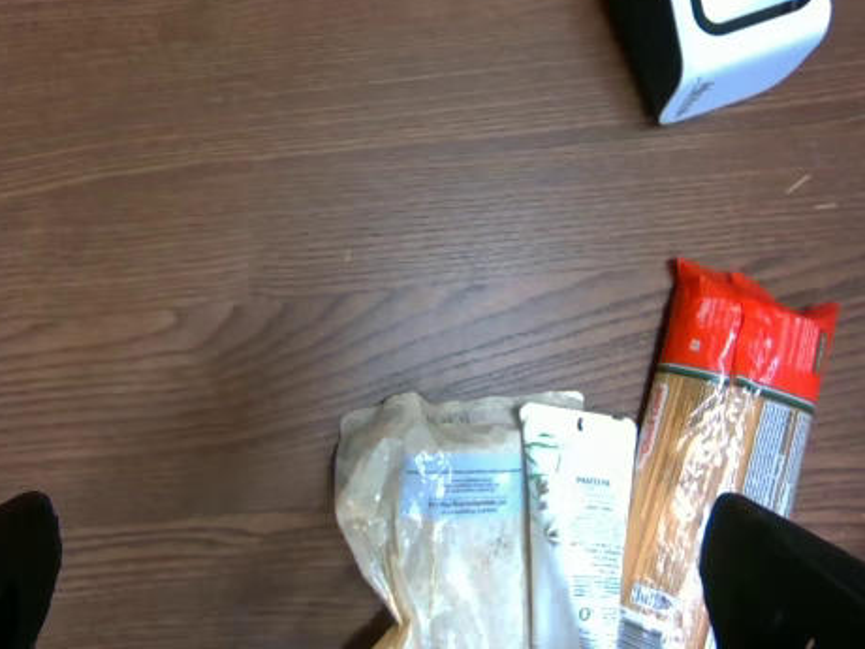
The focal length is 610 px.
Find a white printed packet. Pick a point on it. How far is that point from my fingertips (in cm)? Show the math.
Where the fingertips would meet: pixel (365, 528), depth: about 9.5 cm
White printed packet: pixel (580, 443), depth: about 33.7 cm
Ahead = object depth - fingertip depth = 33.7 - 9.5 = 24.2 cm
Right of the fingertips: about 11.6 cm
Down from the fingertips: about 3.8 cm
Straight-line distance = sqrt(ahead^2 + right^2 + down^2) = sqrt(24.2^2 + 11.6^2 + 3.8^2) = 27.1 cm
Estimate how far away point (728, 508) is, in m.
0.085
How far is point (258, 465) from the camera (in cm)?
35.8
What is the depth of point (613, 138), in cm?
38.4
